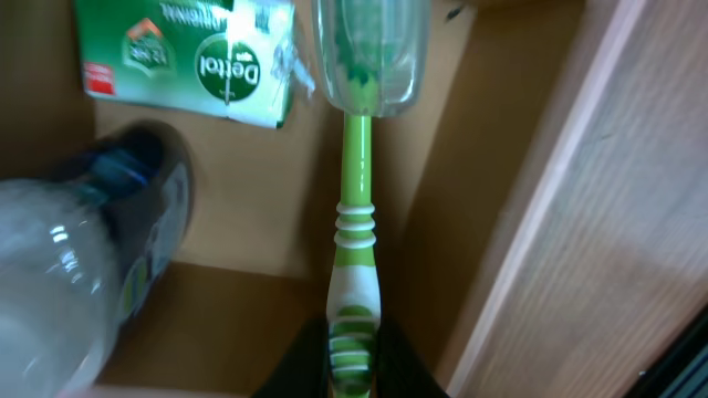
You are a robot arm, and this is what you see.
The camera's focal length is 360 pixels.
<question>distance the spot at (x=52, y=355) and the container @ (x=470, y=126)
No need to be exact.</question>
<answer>18 cm</answer>
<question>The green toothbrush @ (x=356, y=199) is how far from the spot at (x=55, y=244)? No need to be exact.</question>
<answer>9 cm</answer>
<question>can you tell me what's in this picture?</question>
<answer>a green and white toothbrush with a clear cover is over a wooden compartment that has a green dettol packet and some bottles in it.</answer>
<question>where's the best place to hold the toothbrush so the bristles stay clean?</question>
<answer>by its handle</answer>
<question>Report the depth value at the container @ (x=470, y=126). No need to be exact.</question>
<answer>18 cm</answer>
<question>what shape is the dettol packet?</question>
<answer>it's a rectangular box shape.</answer>
